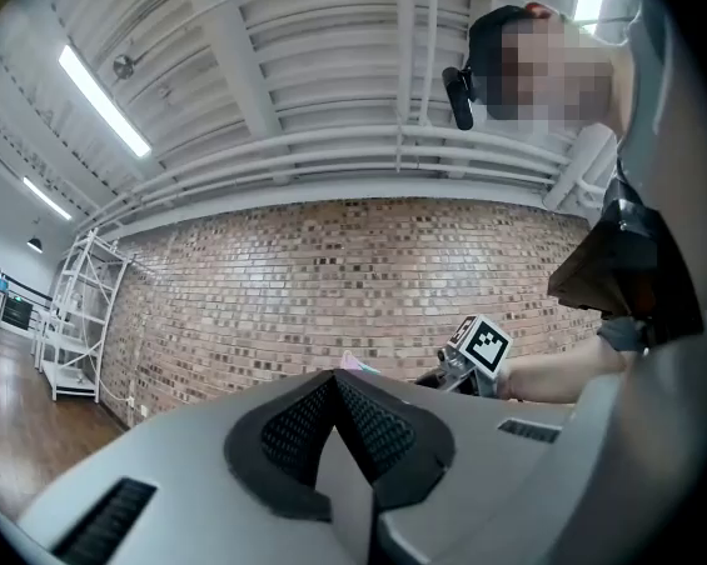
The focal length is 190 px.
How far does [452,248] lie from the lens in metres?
1.319

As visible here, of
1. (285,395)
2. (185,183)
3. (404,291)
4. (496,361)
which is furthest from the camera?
(185,183)

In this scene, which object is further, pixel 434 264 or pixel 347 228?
pixel 347 228

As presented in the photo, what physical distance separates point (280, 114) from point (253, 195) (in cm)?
83.7

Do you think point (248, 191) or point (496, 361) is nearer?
point (496, 361)

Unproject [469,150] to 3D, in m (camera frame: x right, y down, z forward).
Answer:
(0.952, -1.030, 1.192)

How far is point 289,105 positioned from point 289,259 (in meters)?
1.393

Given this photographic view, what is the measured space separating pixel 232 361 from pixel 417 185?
206.1cm

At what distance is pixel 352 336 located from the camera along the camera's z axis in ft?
3.708

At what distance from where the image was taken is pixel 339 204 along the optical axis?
5.023 ft

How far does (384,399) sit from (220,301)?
1.571m

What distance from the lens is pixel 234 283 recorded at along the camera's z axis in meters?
1.305

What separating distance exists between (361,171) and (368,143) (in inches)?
12.30

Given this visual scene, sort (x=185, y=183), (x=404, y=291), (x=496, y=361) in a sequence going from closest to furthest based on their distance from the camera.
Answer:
(x=496, y=361), (x=404, y=291), (x=185, y=183)

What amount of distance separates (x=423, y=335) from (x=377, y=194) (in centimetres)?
119.0

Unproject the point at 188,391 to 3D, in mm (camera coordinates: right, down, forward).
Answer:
(-1197, 843, 994)

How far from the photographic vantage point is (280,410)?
0.204ft

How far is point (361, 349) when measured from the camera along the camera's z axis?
110.2cm

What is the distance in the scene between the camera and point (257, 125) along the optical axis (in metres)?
1.091

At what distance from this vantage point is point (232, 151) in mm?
1157

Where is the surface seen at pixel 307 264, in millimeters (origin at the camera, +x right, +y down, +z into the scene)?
(-335, -131, 1330)

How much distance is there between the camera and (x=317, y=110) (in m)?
1.251
